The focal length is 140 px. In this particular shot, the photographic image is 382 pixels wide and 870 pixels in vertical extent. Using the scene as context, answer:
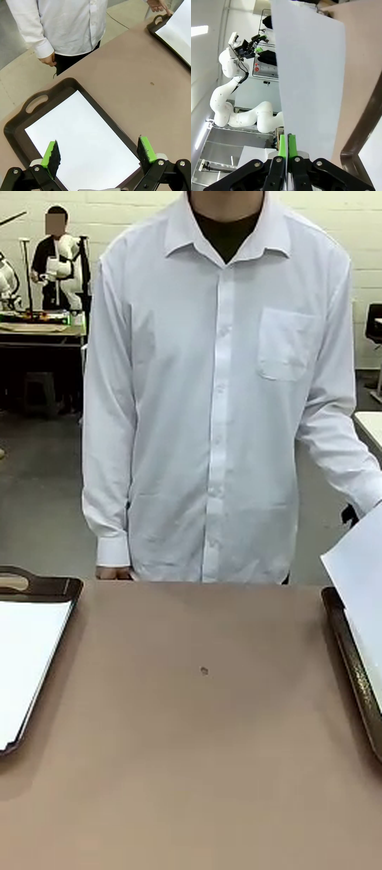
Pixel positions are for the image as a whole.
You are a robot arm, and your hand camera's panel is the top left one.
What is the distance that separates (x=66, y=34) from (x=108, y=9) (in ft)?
5.892

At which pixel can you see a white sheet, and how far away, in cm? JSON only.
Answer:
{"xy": [79, 139], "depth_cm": 40.4}

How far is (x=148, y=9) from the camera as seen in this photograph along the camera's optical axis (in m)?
1.147

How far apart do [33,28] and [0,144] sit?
41.9 centimetres

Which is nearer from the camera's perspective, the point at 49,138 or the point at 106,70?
the point at 49,138

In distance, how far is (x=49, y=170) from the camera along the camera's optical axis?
9.6 centimetres

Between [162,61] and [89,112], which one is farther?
[162,61]

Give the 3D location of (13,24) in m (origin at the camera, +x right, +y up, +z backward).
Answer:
(-1.212, 1.070, -1.724)

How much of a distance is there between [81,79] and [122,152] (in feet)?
0.890

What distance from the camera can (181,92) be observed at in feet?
1.638

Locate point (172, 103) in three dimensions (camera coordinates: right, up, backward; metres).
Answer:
(0.286, -0.029, -0.479)

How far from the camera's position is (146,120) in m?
0.447

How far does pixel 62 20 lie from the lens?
0.474 metres

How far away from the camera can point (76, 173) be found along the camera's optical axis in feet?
1.199

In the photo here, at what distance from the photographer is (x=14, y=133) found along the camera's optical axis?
39.2 centimetres

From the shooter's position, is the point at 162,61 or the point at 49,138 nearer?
the point at 49,138

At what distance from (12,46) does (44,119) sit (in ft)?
5.335

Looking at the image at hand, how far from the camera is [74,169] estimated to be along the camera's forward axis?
1.210ft
